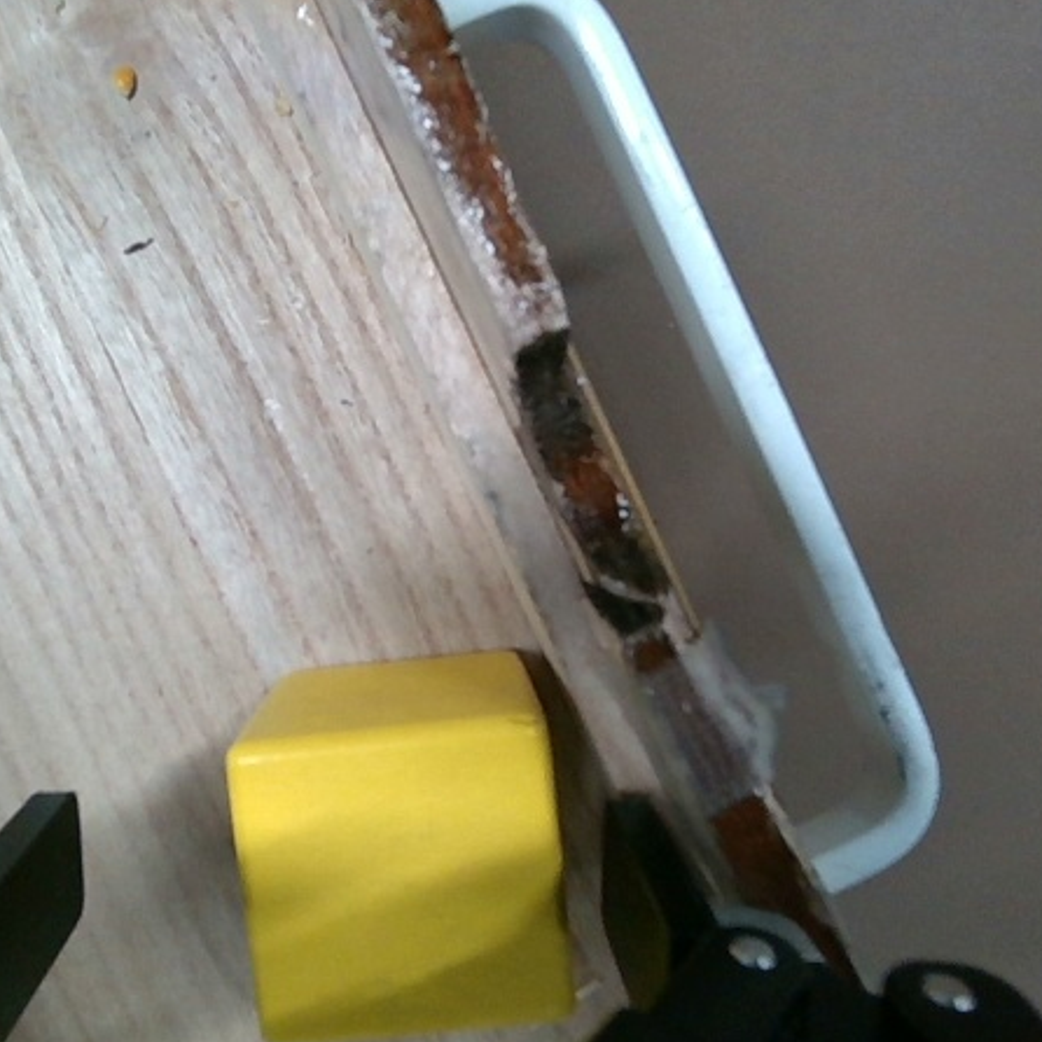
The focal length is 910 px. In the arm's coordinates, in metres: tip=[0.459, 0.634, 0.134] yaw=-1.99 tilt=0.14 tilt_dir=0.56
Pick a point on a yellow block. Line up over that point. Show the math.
Yellow block: at (391, 788)
Spot straight below the gripper: (350, 823)
Gap right in the image ≈ 0.011 m
Gap up in the image ≈ 0.016 m
Image right, in the arm's axes = (cos(yaw), sin(yaw)) = (cos(-1.99), sin(-1.99)) = (-0.407, -0.913)
Image up, in the arm's axes = (-sin(yaw), cos(yaw)) = (0.913, -0.407)
Move = gap right × image right + gap up × image up = 0.011 × (-0.407, -0.913) + 0.016 × (0.913, -0.407) = (0.010, -0.017) m
Target = tip + move = (0.459, 0.634) + (0.010, -0.017) = (0.469, 0.617) m
Length of the move = √(0.010² + (-0.017)²) = 0.01972 m
Lined up before the move (within 0.02 m)? 0.01972 < 0.02, so yes
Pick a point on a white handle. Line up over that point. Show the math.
White handle: at (536, 5)
Spot straight below the gripper: (350, 823)
Gap right in the image ≈ 0.034 m
Gap up in the image ≈ 0.140 m
Image right, in the arm's axes = (cos(yaw), sin(yaw)) = (cos(-1.99), sin(-1.99)) = (-0.407, -0.913)
Image up, in the arm's axes = (-sin(yaw), cos(yaw)) = (0.913, -0.407)
Move = gap right × image right + gap up × image up = 0.034 × (-0.407, -0.913) + 0.140 × (0.913, -0.407) = (0.114, -0.088) m
Target = tip + move = (0.459, 0.634) + (0.114, -0.088) = (0.573, 0.546) m
Length of the move = √(0.114² + (-0.088)²) = 0.144 m
Lined up before the move (within 0.02 m)? 0.144 ≥ 0.02, so no
